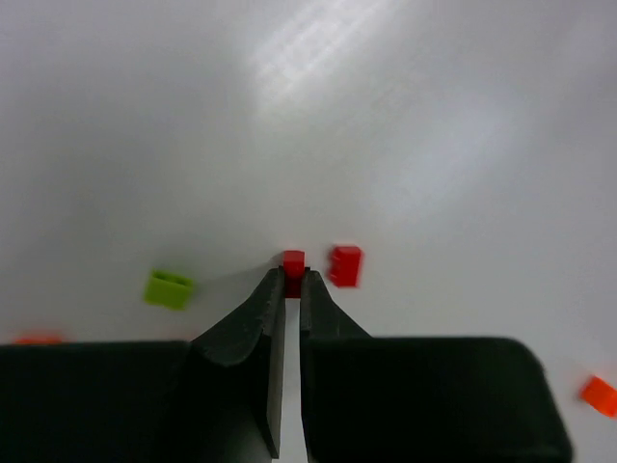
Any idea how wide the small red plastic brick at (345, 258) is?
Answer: 1.2 cm
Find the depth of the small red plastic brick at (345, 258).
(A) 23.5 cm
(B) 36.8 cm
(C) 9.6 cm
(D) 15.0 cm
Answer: D
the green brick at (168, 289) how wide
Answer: 1.5 cm
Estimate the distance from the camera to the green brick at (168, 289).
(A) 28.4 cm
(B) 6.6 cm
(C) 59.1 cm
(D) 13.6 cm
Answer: D
